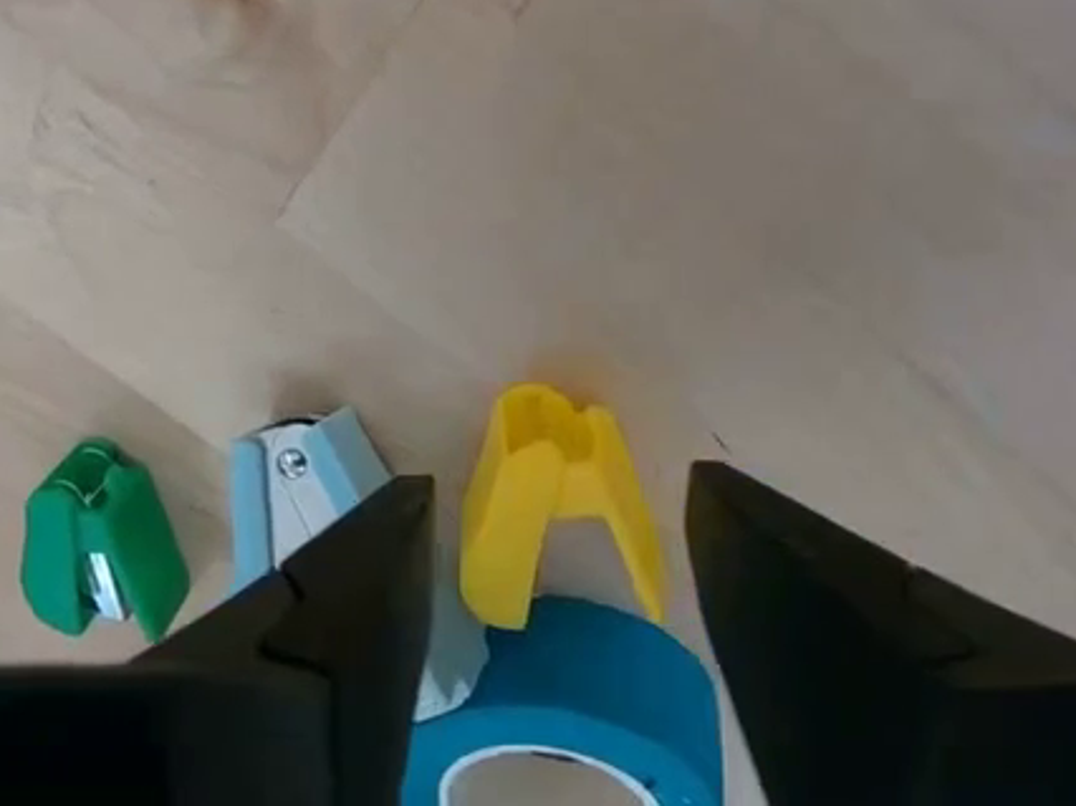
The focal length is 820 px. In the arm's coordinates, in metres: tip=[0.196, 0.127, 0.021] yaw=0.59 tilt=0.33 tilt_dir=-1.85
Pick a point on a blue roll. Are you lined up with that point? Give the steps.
Blue roll: at (592, 693)
Spot straight below the gripper: (569, 460)
Gap right in the image ≈ 0.007 m
Gap up in the image ≈ -0.048 m
Image right, in the arm's axes = (cos(yaw), sin(yaw)) = (cos(0.59), sin(0.59)) = (0.831, 0.556)
Image up, in the arm's axes = (-sin(yaw), cos(yaw)) = (-0.556, 0.831)
Move = gap right × image right + gap up × image up = 0.007 × (0.831, 0.556) + (-0.048) × (-0.556, 0.831) = (0.033, -0.036) m
Target = tip + move = (0.196, 0.127) + (0.033, -0.036) = (0.229, 0.091) m
Length of the move = √(0.033² + (-0.036)²) = 0.049 m
Lined up (within 0.02 m)? 0.049 ≥ 0.02, so no
